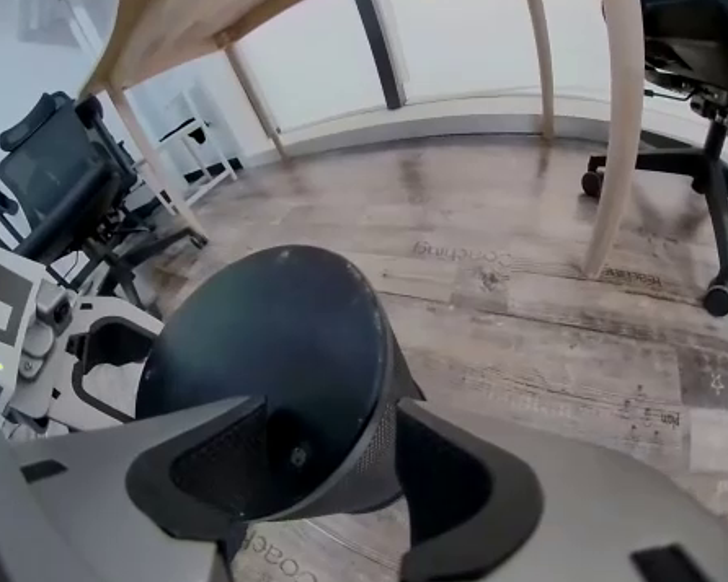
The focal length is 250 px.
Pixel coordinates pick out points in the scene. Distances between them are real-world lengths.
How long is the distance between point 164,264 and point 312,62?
4.290 ft

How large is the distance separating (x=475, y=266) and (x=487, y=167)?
42.4cm

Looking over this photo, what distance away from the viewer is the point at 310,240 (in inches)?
26.13

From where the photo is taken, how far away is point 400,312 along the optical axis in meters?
0.45

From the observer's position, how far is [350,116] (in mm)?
1198

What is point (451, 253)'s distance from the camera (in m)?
0.51

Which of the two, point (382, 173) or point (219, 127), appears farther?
point (219, 127)

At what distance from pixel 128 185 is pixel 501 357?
1188 mm

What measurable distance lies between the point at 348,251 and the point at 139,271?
1.10m

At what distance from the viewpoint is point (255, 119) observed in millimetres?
1283

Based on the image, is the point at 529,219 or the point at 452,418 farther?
the point at 529,219

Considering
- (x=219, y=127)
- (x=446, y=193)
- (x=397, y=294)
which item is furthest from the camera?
(x=219, y=127)

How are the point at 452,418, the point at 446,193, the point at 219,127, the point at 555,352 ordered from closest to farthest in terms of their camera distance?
the point at 452,418 < the point at 555,352 < the point at 446,193 < the point at 219,127

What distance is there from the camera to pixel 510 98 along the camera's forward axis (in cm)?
85.5

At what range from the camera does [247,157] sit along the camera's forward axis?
4.432 ft

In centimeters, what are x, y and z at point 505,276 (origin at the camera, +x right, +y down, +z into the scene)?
(26.4, -2.6, 43.7)

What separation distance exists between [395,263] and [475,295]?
0.18 meters

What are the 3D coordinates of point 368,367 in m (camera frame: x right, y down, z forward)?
(0.002, 0.032, 0.101)

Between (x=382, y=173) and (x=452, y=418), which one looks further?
(x=382, y=173)

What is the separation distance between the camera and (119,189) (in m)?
0.58

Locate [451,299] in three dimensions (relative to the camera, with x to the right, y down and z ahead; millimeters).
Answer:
(157, 15, 439)

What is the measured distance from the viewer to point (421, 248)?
53.5 centimetres

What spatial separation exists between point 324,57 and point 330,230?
1.13 m
